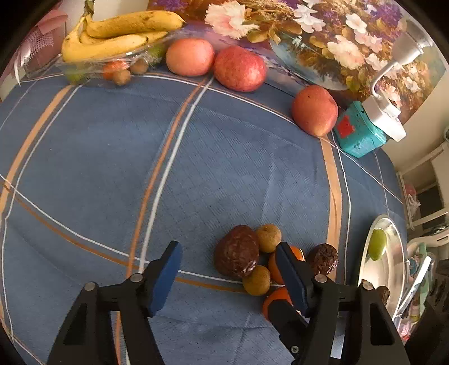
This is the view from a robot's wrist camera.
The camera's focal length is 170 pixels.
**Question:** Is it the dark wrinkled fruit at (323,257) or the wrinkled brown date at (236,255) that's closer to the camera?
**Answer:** wrinkled brown date

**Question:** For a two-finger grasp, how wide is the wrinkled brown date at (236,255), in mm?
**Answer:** 40

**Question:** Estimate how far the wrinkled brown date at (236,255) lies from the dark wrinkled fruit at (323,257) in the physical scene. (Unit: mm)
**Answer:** 91

